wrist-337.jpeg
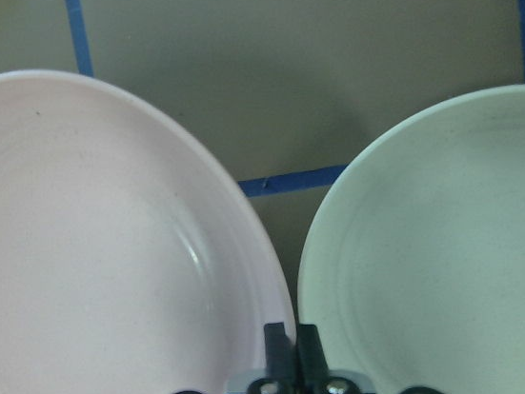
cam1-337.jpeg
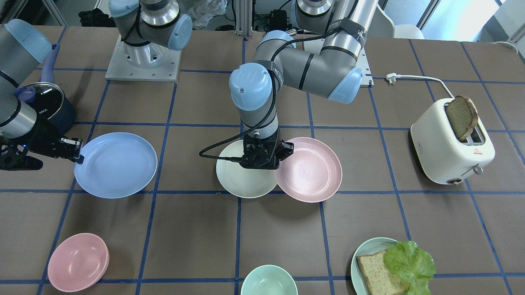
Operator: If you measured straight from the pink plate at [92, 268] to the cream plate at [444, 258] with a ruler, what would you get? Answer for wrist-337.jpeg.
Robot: 171 mm
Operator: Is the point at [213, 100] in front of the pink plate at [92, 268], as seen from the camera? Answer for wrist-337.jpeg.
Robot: No
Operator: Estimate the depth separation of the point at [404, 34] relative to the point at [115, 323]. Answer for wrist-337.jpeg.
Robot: 49 mm
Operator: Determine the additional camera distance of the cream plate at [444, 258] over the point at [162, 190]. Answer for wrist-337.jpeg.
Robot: 63 mm
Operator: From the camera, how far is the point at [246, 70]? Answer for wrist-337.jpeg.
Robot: 247 mm
